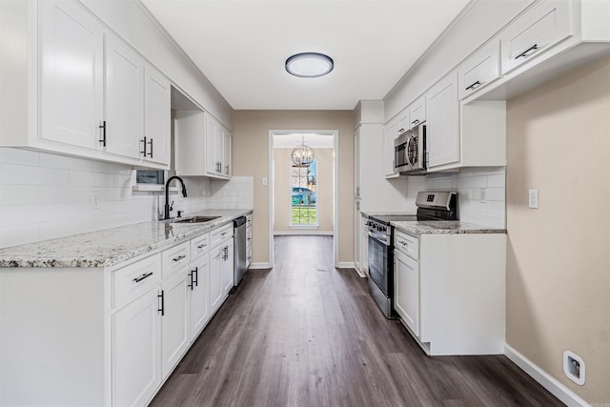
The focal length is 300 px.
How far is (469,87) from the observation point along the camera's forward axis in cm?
206

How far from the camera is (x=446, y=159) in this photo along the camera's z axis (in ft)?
7.88

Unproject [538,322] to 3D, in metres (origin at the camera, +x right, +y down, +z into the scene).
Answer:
(1.45, 0.74, 1.84)

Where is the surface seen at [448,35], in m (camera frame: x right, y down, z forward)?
(1.14, -1.33, 2.36)

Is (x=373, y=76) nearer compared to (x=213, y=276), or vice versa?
(x=213, y=276)

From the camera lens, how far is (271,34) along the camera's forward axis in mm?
2412

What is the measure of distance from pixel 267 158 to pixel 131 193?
243 cm

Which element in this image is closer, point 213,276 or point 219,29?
point 219,29

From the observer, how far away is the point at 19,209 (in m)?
1.49

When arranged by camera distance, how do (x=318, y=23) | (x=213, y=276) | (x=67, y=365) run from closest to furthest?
(x=67, y=365), (x=318, y=23), (x=213, y=276)

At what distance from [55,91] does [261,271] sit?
353 centimetres

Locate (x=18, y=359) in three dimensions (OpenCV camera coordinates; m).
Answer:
(-1.20, 0.65, 1.24)

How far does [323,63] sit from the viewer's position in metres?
2.81

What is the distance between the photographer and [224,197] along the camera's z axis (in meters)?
4.62

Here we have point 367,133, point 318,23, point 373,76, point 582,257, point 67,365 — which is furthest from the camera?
point 367,133

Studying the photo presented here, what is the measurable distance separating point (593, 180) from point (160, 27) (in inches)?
116

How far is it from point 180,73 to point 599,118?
9.70 ft

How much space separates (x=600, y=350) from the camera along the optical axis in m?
1.46

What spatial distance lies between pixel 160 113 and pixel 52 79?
1.04 meters

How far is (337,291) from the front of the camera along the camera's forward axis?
3574 mm

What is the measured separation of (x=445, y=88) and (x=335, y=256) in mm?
2934

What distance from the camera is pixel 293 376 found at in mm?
1920

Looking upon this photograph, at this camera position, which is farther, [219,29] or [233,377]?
[219,29]
